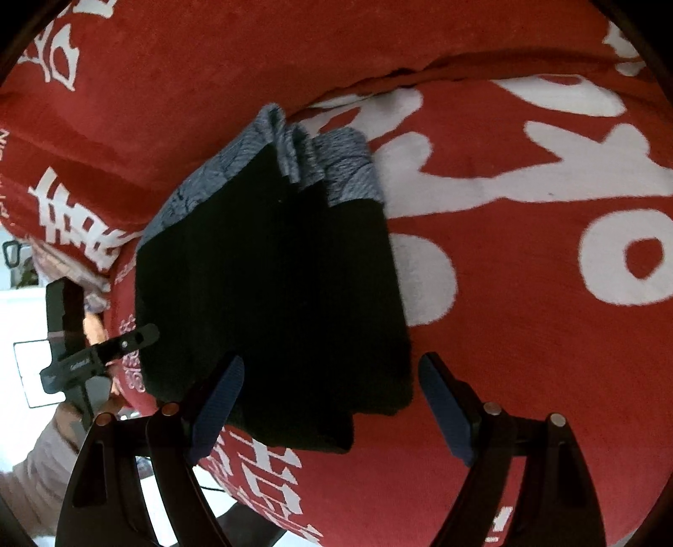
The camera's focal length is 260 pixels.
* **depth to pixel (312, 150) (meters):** 0.13
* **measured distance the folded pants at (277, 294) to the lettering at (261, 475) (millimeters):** 218
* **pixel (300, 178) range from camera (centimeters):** 13
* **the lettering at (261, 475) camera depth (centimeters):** 21
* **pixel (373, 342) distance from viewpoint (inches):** 5
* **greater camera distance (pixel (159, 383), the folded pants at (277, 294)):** pixel (159, 383)
